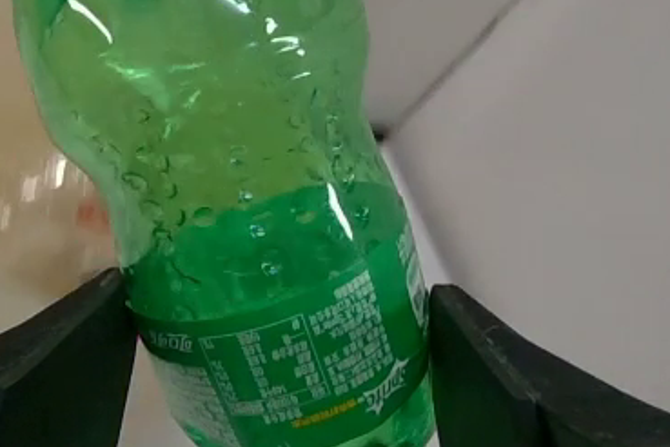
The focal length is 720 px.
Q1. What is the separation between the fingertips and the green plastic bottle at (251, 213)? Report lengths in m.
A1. about 0.033 meters

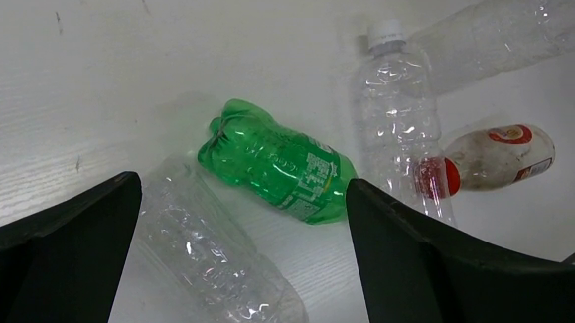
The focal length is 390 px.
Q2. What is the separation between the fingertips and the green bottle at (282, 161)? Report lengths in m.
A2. about 0.125 meters

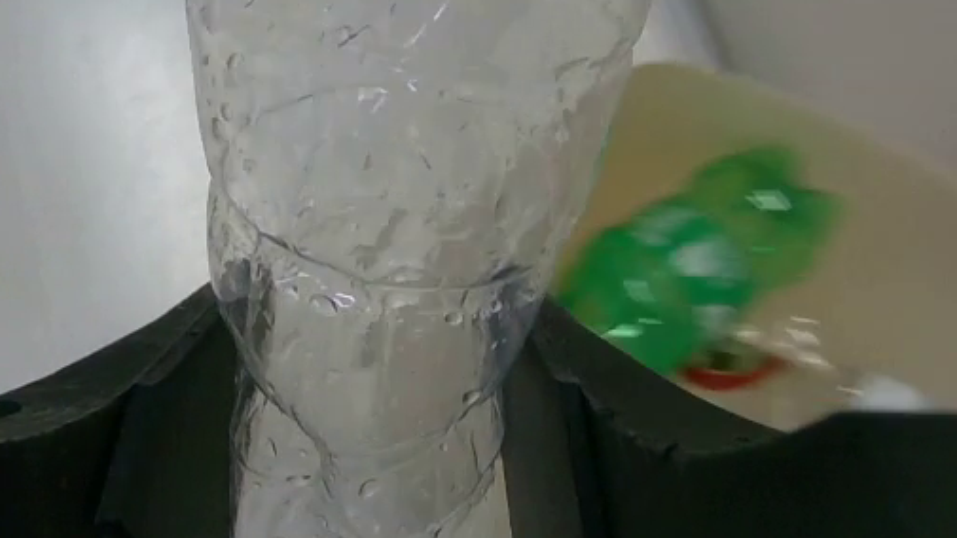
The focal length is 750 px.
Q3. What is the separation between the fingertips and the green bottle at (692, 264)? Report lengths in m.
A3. about 0.169 meters

